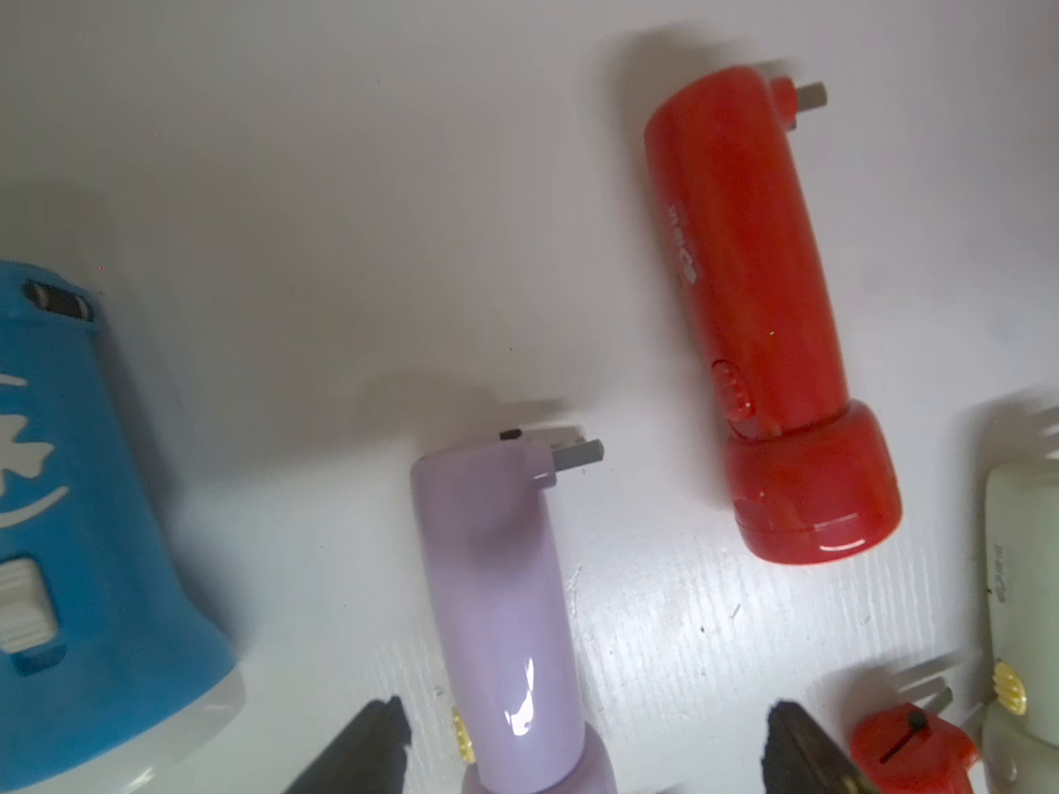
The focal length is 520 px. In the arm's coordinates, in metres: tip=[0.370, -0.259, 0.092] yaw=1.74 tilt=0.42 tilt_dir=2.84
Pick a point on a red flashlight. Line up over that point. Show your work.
Red flashlight: pixel (811, 474)
Where the gripper would land: (553, 624)
Offset right in the image ≈ 0.070 m
Offset up in the image ≈ 0.036 m
Image right, in the arm's axes = (cos(yaw), sin(yaw)) = (cos(1.74), sin(1.74)) = (-0.168, 0.986)
Image up, in the arm's axes = (-sin(yaw), cos(yaw)) = (-0.986, -0.168)
Move = offset right × image right + offset up × image up = 0.070 × (-0.168, 0.986) + 0.036 × (-0.986, -0.168) = (-0.047, 0.063) m
New position = tip + move = (0.370, -0.259) + (-0.047, 0.063) = (0.323, -0.196) m
Distance to move = √((-0.047)² + 0.063²) = 0.079 m
Lined up before the move (within 0.02 m)? 0.079 ≥ 0.02, so no
